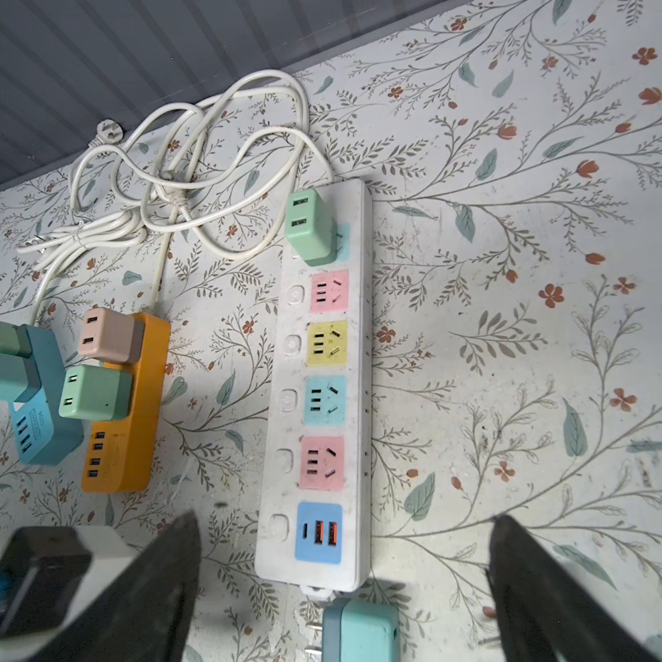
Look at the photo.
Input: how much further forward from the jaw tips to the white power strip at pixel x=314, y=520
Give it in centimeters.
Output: 11.0 centimeters
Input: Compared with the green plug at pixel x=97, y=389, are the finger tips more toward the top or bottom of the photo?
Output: Bottom
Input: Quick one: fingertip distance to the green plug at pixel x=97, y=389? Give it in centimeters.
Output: 30.6 centimeters
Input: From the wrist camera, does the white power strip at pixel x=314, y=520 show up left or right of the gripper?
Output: Left
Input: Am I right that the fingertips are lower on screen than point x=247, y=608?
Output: No
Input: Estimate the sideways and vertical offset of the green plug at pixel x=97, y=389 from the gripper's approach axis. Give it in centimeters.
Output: 20.8 centimeters to the left, 10.3 centimeters down
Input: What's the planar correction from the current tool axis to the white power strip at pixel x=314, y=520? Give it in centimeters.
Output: 1.9 centimeters to the left, 14.2 centimeters down
